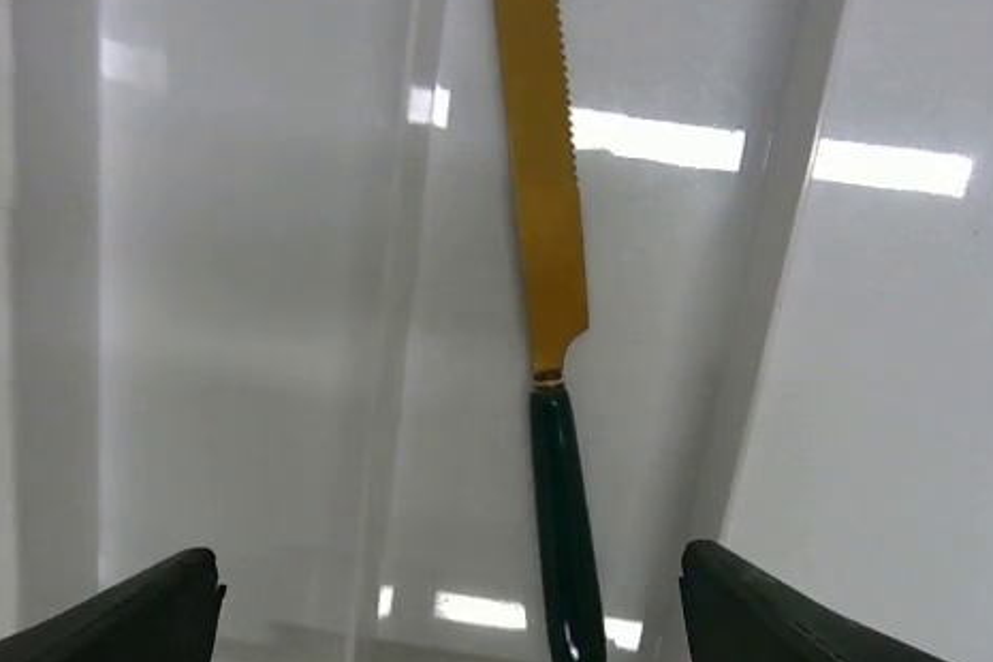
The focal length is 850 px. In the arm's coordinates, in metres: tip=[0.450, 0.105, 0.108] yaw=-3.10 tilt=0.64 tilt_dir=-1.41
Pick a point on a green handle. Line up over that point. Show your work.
Green handle: pixel (571, 592)
Where the gripper would land: (482, 464)
Gap right in the image ≈ 0.023 m
Gap up in the image ≈ -0.032 m
Image right, in the arm's axes = (cos(yaw), sin(yaw)) = (cos(-3.10), sin(-3.10)) = (-0.999, -0.042)
Image up, in the arm's axes = (-sin(yaw), cos(yaw)) = (0.042, -0.999)
Move = gap right · image right + gap up · image up = 0.023 · (-0.999, -0.042) + (-0.032) · (0.042, -0.999) = (-0.024, 0.031) m
New position = tip + move = (0.450, 0.105) + (-0.024, 0.031) = (0.426, 0.136) m
Distance to move = √((-0.024)² + 0.031²) = 0.039 m
Lined up already (within 0.02 m)? 0.039 ≥ 0.02, so no
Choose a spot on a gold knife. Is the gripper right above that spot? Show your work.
Gold knife: pixel (528, 139)
Where the gripper would land: (482, 464)
Gap right in the image ≈ 0.012 m
Gap up in the image ≈ 0.078 m
Image right, in the arm's axes = (cos(yaw), sin(yaw)) = (cos(-3.10), sin(-3.10)) = (-0.999, -0.042)
Image up, in the arm's axes = (-sin(yaw), cos(yaw)) = (0.042, -0.999)
Move = gap right · image right + gap up · image up = 0.012 · (-0.999, -0.042) + 0.078 · (0.042, -0.999) = (-0.009, -0.078) m
New position = tip + move = (0.450, 0.105) + (-0.009, -0.078) = (0.441, 0.027) m
Distance to move = √((-0.009)² + (-0.078)²) = 0.079 m
Lined up (within 0.02 m)? 0.079 ≥ 0.02, so no
